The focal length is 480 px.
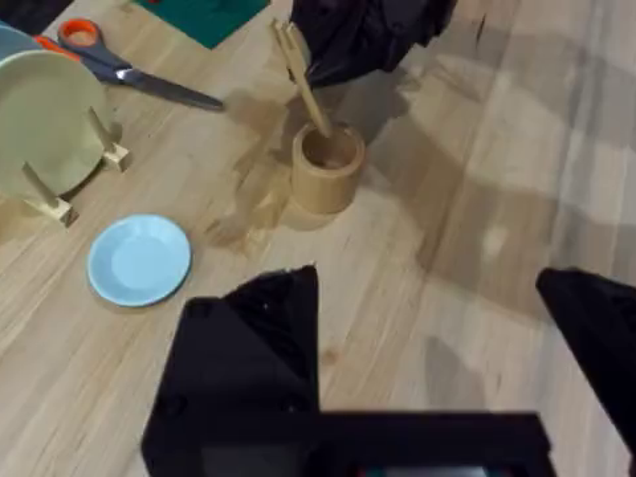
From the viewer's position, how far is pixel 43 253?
39.0 cm

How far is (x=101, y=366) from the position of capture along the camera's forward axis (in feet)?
1.16

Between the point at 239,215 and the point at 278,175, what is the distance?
54mm

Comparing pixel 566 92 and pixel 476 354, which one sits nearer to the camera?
pixel 476 354

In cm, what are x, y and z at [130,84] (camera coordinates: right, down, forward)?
(-18.1, -14.9, 46.8)

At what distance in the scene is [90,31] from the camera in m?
0.49

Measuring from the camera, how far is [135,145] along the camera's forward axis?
0.44 m

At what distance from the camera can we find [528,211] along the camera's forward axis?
437 millimetres

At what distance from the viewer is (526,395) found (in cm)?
36.3

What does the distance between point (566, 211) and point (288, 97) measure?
0.931 feet

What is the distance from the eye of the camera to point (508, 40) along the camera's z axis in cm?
53.7

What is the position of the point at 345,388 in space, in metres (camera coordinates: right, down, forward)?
(0.020, 0.111, 0.356)

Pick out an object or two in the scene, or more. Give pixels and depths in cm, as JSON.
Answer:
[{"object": "fork", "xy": [298, 72], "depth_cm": 32.1}, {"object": "light blue plate", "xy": [139, 260], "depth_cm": 38.9}, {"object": "tan container", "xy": [326, 168], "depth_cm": 41.5}]

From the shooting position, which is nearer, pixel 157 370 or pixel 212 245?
pixel 157 370

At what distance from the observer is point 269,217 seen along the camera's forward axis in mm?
417

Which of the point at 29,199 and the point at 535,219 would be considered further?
the point at 535,219

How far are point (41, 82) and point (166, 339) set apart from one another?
0.21m

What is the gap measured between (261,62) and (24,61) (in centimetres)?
22.8
